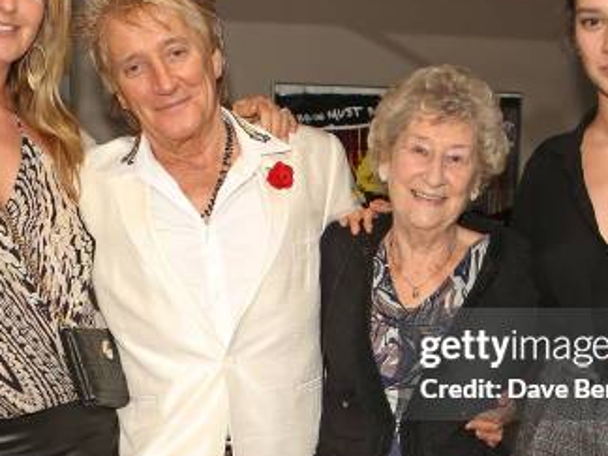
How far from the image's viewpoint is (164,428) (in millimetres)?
1830

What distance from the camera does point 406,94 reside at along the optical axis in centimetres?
186

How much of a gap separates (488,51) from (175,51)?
4.59 metres

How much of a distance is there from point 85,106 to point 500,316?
3.85m

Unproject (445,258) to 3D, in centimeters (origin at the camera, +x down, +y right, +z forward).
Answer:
(6, 26, 188)

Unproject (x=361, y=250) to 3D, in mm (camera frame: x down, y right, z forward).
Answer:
(42, 106, 1892)

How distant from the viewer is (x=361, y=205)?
212cm

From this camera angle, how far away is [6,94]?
1.98m

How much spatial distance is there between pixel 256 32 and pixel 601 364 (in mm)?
4111

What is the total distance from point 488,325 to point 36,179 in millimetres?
863

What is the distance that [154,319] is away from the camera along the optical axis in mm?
1829

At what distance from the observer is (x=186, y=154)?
192 centimetres

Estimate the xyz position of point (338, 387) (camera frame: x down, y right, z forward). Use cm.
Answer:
(29, 6, 186)

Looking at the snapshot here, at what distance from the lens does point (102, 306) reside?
190 cm

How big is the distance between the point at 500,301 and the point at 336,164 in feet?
1.48

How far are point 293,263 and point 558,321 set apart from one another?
19.4 inches

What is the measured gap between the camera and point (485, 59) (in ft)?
20.2

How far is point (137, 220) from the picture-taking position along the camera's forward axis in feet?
6.09
